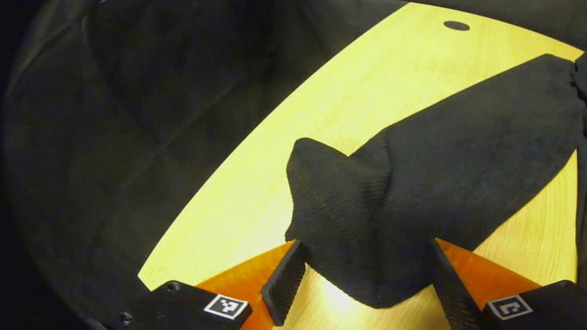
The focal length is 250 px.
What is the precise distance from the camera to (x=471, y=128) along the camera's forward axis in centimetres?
16.7

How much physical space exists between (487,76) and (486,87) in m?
0.038

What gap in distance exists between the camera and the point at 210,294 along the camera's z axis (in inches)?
3.40

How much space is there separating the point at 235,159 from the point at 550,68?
0.430 metres

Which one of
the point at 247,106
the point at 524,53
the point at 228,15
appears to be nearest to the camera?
the point at 524,53

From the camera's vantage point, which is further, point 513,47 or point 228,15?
point 228,15

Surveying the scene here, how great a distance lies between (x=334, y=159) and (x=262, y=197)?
0.206 ft

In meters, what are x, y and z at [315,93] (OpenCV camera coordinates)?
(0.020, -0.083, 0.244)

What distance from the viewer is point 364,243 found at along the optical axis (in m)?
0.139

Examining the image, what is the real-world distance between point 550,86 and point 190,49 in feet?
2.086

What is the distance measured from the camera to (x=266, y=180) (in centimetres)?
19.4

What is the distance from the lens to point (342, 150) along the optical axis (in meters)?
0.192

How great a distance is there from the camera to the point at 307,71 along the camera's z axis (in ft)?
2.566

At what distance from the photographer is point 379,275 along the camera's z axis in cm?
12.8

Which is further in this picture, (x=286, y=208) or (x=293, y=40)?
(x=293, y=40)

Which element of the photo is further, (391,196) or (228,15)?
(228,15)

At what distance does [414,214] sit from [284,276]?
0.093 m

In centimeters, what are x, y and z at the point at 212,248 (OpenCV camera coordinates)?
(-6.5, 7.0, 17.1)

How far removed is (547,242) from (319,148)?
0.631 feet

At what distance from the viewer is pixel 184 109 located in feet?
1.616

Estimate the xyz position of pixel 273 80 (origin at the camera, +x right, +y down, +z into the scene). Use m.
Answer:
(-0.069, -0.270, 0.676)

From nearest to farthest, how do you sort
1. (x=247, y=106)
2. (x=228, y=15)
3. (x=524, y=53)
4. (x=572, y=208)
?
1. (x=572, y=208)
2. (x=524, y=53)
3. (x=228, y=15)
4. (x=247, y=106)

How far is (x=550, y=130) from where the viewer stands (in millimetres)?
136
